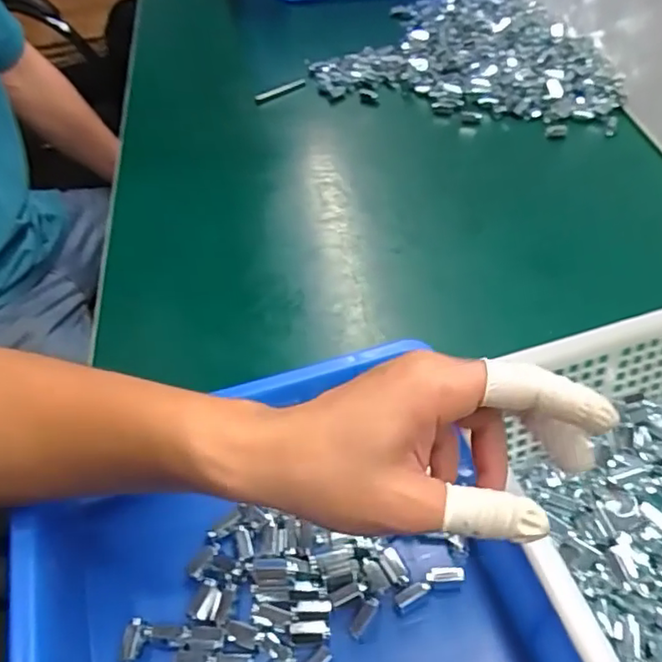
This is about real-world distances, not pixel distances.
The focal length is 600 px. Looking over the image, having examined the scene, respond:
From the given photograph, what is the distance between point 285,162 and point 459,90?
230mm

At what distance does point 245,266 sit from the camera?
0.54 meters

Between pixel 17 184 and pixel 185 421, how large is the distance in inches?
26.74

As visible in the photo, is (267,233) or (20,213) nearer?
(267,233)

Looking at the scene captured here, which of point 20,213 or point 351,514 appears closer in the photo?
point 351,514

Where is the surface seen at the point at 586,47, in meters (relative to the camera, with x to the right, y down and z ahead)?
(0.318, -0.344, 0.718)

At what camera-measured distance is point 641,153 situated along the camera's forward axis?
2.006 feet

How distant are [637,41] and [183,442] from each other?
71.3 centimetres

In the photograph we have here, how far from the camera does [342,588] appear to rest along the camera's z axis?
12.84 inches

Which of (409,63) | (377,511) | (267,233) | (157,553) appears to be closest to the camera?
(377,511)

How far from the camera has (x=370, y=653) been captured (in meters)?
0.31

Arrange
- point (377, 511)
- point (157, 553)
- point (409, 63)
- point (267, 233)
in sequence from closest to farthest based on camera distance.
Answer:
point (377, 511), point (157, 553), point (267, 233), point (409, 63)

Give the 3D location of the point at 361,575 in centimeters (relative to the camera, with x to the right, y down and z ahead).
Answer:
(2.0, 14.1, 33.3)

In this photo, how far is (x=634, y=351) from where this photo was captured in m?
0.35

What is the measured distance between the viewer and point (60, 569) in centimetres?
35.3

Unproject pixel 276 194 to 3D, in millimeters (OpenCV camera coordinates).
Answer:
(-46, -130, 607)

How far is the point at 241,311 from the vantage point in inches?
20.01

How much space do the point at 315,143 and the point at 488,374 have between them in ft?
1.65

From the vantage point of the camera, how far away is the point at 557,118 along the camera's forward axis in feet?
2.20

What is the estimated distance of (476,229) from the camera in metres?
0.54

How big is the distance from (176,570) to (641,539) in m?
0.27

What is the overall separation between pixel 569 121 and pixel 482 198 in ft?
0.63
